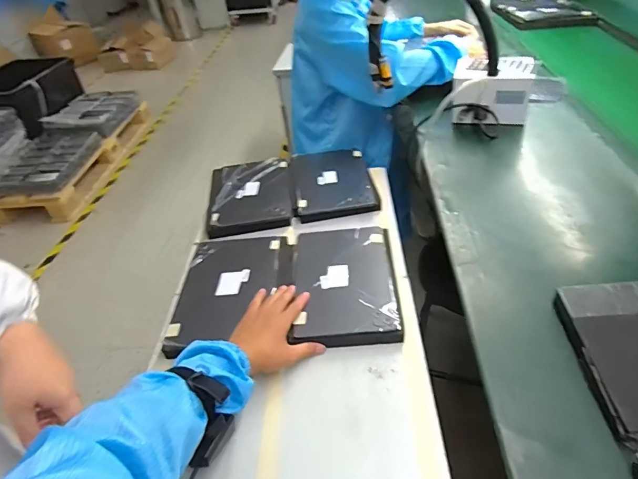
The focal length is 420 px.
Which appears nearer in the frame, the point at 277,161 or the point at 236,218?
the point at 236,218

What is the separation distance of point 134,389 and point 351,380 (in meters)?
0.30

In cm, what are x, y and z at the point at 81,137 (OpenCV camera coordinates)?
(-120.3, -51.9, 220.0)

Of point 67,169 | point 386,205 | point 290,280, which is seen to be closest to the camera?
point 290,280

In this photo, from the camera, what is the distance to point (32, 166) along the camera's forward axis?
2.00 meters

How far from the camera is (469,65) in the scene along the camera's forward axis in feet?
3.06

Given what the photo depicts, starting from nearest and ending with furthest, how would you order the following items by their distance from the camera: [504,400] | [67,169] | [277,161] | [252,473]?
[504,400] → [252,473] → [277,161] → [67,169]

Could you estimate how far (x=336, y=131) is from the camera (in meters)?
1.20

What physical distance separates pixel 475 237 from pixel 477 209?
1.074 feet

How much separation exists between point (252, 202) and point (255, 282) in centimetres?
25.3

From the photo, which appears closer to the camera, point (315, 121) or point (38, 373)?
point (38, 373)

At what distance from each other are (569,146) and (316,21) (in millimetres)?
659

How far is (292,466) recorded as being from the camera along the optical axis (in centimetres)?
53.7

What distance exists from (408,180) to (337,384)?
2.780 ft

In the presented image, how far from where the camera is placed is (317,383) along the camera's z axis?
2.012 feet

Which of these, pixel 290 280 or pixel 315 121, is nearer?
pixel 290 280

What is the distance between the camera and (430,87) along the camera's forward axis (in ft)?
3.45

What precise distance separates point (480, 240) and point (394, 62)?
0.54 metres

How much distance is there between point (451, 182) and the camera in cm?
96.1

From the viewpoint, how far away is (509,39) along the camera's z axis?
1232 millimetres

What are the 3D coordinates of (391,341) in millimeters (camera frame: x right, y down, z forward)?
(114, 160, 651)

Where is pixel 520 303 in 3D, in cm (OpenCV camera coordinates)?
(27.5, 8.7, 55.8)

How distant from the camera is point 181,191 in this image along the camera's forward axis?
2.03m
